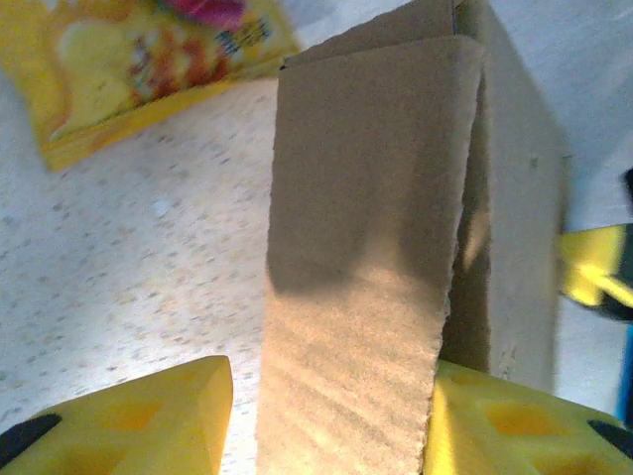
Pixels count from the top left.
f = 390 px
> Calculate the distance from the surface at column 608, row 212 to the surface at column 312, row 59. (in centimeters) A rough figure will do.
They're about 52 cm apart.
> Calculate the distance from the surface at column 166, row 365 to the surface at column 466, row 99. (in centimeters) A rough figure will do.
They're about 18 cm apart.
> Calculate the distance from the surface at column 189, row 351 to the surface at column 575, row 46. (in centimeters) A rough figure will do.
They're about 45 cm apart.
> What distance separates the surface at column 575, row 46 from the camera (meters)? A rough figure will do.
Somewhere near 0.38 m.
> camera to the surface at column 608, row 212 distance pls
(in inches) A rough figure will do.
Looks like 18 in.
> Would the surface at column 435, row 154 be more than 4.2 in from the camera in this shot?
no
